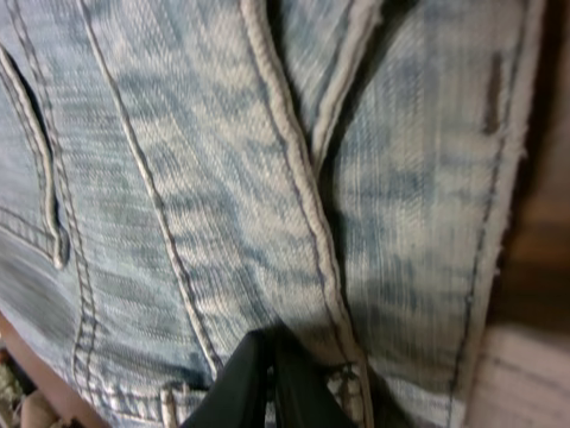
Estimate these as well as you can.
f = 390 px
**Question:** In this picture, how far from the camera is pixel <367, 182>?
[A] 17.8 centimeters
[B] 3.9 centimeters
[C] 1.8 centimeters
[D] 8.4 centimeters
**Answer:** [D]

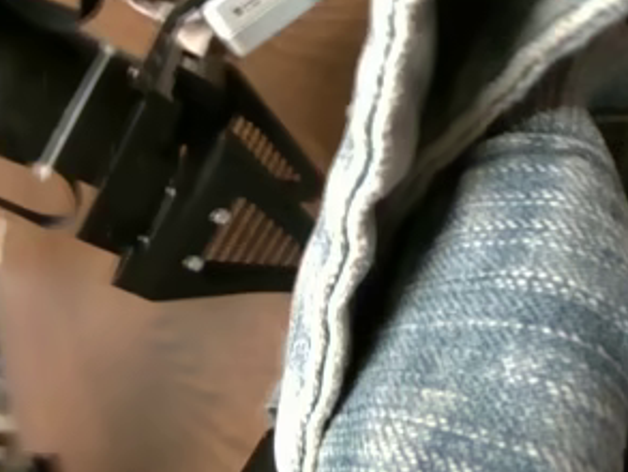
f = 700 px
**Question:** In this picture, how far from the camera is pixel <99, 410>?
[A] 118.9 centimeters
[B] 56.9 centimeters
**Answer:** [B]

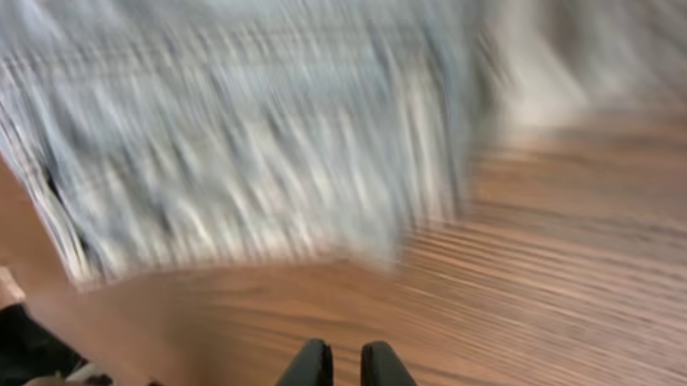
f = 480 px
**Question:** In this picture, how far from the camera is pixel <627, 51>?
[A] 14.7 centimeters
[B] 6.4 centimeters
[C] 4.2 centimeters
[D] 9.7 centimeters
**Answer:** [A]

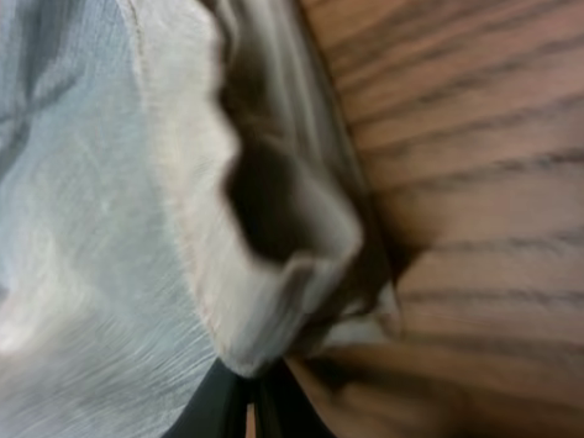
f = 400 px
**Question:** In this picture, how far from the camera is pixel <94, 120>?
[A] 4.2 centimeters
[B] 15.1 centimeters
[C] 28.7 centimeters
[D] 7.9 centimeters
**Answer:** [B]

